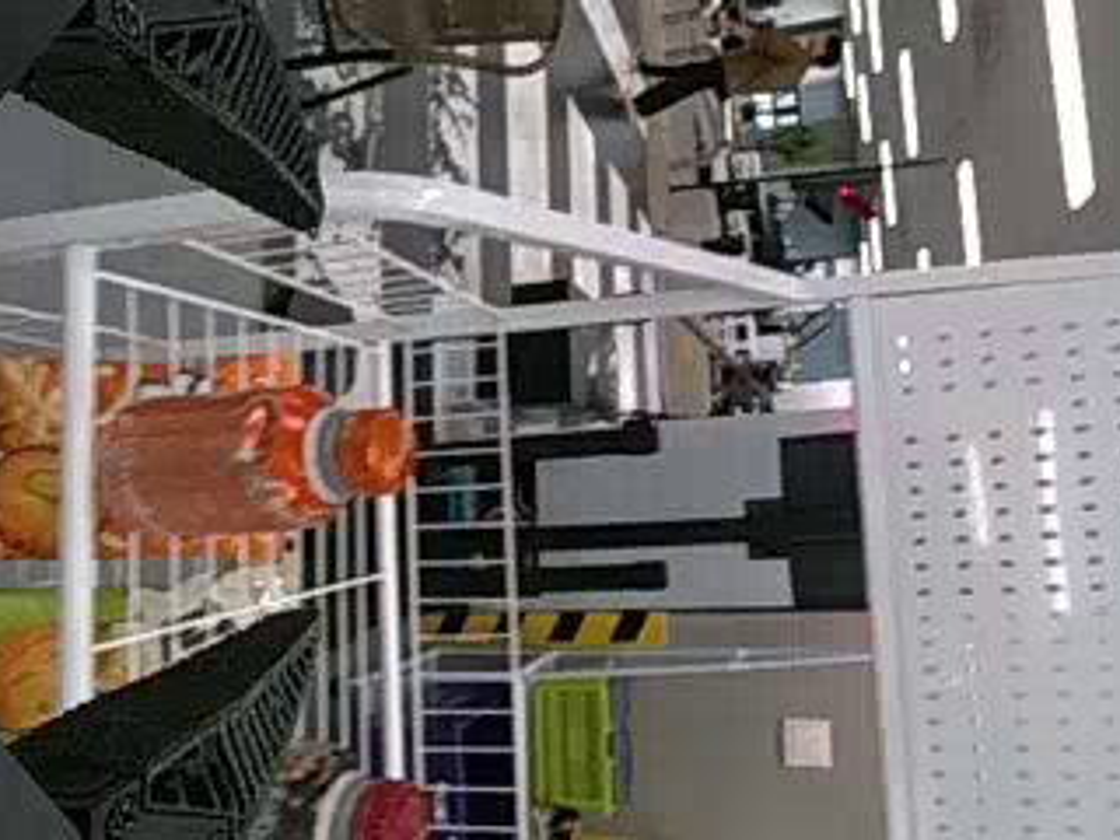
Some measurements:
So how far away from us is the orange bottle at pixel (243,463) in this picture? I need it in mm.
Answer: 312 millimetres.
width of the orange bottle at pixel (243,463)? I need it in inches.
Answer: 2.3 inches.
